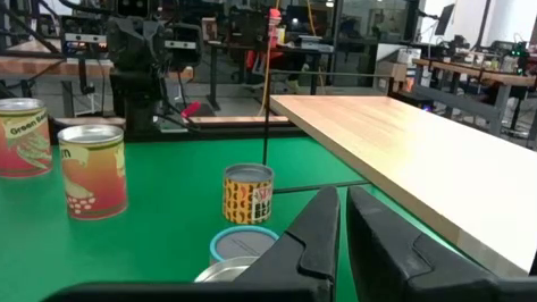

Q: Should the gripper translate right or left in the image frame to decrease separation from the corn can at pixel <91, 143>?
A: left
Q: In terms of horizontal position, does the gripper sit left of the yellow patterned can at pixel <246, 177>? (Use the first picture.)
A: no
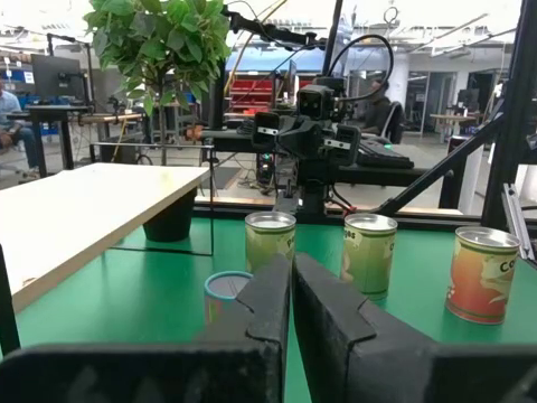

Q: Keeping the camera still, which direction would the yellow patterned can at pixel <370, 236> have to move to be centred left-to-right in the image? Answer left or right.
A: left
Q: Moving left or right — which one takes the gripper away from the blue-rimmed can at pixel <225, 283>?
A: right
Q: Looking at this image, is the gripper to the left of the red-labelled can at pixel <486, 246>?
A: yes
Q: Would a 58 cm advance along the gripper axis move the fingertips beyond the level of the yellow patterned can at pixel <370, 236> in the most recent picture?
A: yes
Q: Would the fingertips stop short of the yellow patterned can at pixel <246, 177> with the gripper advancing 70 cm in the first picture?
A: no
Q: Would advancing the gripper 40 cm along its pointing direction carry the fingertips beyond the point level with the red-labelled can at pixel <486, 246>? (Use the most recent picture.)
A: yes
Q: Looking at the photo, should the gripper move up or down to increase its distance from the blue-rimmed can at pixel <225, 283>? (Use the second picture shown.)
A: up
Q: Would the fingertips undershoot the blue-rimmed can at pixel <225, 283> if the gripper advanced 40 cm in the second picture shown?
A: no
